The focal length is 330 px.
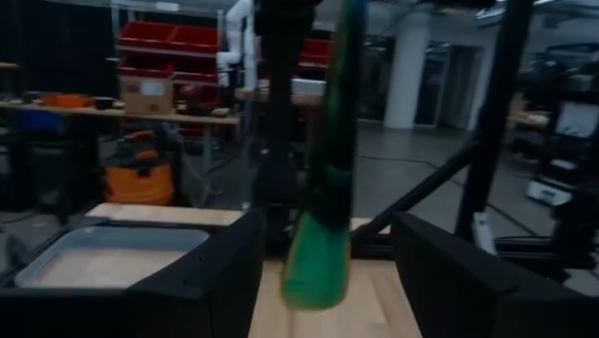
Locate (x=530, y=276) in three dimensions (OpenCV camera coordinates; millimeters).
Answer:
(45, 21, 64)

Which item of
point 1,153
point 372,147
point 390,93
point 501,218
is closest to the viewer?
point 1,153

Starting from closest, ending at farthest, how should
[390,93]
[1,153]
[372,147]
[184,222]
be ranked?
[184,222] → [1,153] → [372,147] → [390,93]

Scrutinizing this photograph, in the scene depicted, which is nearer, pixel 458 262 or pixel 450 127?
pixel 458 262

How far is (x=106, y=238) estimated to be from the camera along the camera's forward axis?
1.957ft

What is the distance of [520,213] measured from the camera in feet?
10.960

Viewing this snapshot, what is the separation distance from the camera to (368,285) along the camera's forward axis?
0.548 metres

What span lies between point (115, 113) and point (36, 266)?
2.322 meters

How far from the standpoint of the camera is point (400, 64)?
17.551 ft

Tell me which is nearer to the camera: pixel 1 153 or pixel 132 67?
pixel 1 153

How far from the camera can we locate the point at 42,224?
93.64 inches

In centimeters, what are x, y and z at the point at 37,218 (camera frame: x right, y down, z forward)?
(-191.8, 36.6, 243.6)

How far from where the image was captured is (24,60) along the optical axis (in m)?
3.643

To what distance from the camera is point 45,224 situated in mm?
2382

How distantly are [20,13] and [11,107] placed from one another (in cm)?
183.4

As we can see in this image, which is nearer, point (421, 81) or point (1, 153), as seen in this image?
point (1, 153)

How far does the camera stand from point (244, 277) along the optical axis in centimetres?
8.0

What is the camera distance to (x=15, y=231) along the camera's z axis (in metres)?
2.249

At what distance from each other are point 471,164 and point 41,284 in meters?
0.714

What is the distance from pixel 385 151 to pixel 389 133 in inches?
33.26

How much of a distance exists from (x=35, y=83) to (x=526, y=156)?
6315 millimetres

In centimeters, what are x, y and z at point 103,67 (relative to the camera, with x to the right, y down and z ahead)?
(-227.3, -117.6, 386.8)

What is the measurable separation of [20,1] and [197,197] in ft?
9.969
